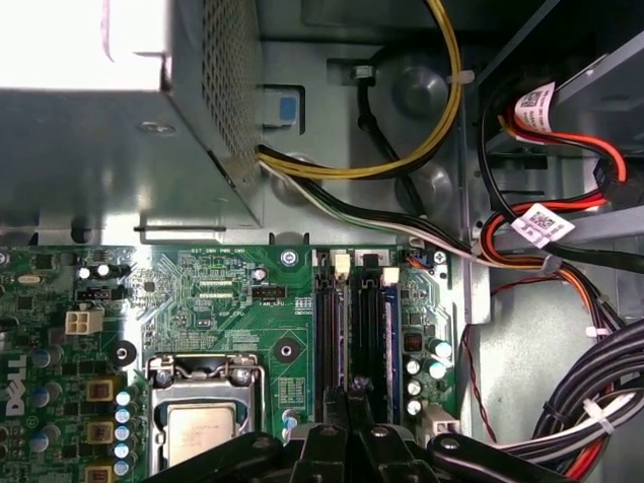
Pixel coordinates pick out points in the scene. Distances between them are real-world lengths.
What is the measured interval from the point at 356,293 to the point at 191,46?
140mm

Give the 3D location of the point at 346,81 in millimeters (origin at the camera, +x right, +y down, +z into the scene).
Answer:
(13, -84, 212)

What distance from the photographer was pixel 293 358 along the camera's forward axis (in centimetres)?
18.7

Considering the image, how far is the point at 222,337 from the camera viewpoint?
0.186 m

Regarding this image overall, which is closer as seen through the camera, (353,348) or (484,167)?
(484,167)

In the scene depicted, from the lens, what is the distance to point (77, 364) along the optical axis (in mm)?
180

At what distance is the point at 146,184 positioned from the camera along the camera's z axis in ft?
0.343

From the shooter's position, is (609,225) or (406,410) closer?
(609,225)

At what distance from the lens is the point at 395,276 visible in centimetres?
17.5

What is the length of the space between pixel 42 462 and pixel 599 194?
0.250 m

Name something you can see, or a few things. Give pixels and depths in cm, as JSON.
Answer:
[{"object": "processor socket", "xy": [201, 414], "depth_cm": 17.6}]

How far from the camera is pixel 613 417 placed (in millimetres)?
136

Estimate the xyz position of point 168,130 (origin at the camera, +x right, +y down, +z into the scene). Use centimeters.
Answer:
(-2.5, -1.8, 6.5)

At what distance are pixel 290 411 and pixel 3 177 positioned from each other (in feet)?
0.471

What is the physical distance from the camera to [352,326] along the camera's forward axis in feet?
0.607

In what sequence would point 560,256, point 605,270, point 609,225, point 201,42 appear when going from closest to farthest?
point 201,42 < point 609,225 < point 560,256 < point 605,270

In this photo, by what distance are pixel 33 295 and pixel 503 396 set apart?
0.772 feet

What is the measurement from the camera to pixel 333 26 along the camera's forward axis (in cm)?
19.8
